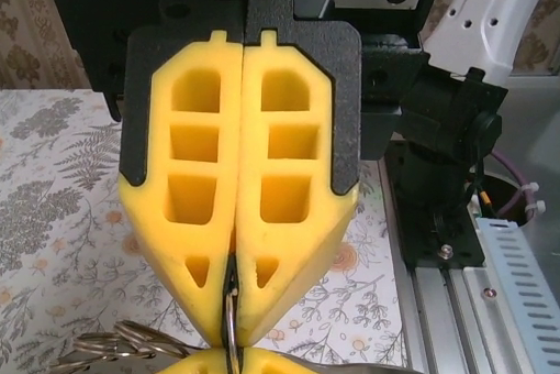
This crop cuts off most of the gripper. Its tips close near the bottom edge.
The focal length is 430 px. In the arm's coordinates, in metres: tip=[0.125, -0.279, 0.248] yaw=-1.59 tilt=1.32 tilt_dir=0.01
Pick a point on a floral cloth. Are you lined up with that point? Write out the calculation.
Floral cloth: pixel (6, 256)
Spot straight below the gripper: (233, 370)
Error right in the image: about -0.262 m
Error up in the image: about 0.267 m
Image right, in the arm's axes = (cos(yaw), sin(yaw)) = (cos(-1.59), sin(-1.59)) = (-0.019, -1.000)
Image up, in the arm's axes = (-sin(yaw), cos(yaw)) = (1.000, -0.019)
Move = error right * image right + error up * image up = -0.262 * (-0.019, -1.000) + 0.267 * (1.000, -0.019) = (0.272, 0.257) m
Target = tip + move = (0.125, -0.279) + (0.272, 0.257) = (0.397, -0.022) m
Distance to move = sqrt(0.272^2 + 0.257^2) = 0.374 m
Lined up (within 0.02 m)? 0.374 >= 0.02, so no
